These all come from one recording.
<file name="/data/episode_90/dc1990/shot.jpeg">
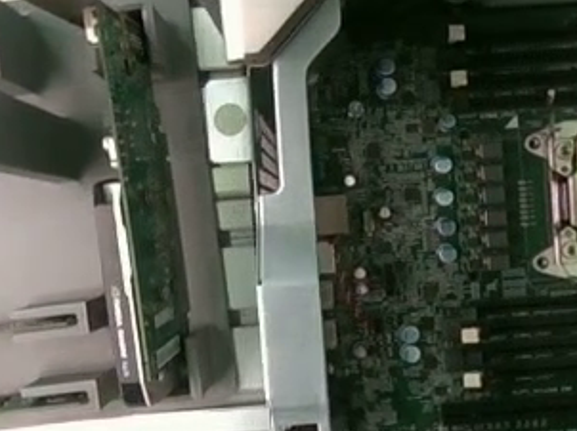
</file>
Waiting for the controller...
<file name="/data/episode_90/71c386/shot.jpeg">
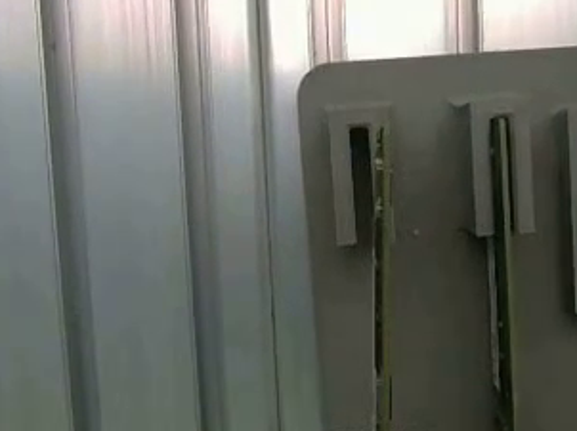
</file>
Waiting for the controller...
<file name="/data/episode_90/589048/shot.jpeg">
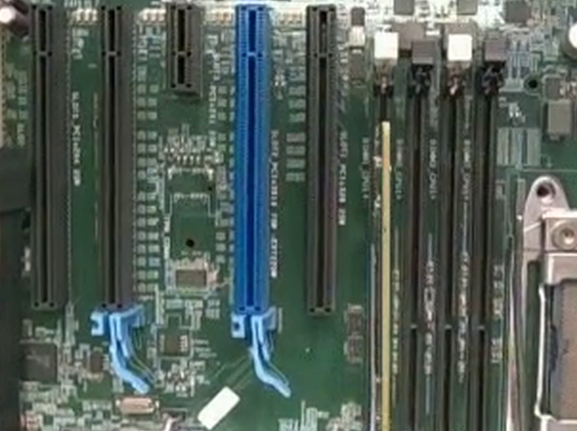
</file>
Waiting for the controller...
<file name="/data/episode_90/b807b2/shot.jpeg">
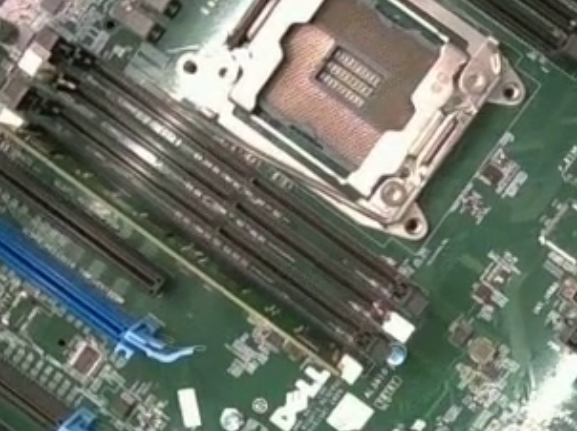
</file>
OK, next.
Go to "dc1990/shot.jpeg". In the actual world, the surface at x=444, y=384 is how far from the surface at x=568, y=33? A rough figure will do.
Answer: 0.17 metres
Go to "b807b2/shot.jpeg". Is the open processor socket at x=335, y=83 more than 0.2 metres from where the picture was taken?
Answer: yes
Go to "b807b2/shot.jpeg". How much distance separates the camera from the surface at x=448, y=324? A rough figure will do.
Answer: 0.26 metres
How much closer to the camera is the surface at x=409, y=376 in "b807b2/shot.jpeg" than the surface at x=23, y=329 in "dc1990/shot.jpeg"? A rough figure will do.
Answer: 0.10 metres
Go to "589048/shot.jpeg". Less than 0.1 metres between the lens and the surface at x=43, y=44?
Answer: no
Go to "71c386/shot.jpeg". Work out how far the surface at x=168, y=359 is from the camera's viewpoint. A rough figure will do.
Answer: 0.23 metres
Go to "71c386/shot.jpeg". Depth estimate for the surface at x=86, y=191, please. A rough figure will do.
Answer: 0.23 metres
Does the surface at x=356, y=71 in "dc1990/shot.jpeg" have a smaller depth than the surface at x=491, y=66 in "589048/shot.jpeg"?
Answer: no
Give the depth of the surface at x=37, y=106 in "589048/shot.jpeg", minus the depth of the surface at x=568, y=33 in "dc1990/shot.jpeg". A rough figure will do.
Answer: -0.11 metres
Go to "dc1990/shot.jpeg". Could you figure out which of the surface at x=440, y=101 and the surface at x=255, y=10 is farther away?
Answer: the surface at x=440, y=101
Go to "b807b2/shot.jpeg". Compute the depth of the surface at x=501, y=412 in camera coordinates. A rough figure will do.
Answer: 0.26 metres
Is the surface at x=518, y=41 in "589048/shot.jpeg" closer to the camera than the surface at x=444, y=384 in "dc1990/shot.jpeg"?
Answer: yes
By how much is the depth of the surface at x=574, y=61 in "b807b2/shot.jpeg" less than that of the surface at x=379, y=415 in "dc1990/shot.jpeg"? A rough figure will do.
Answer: 0.10 metres
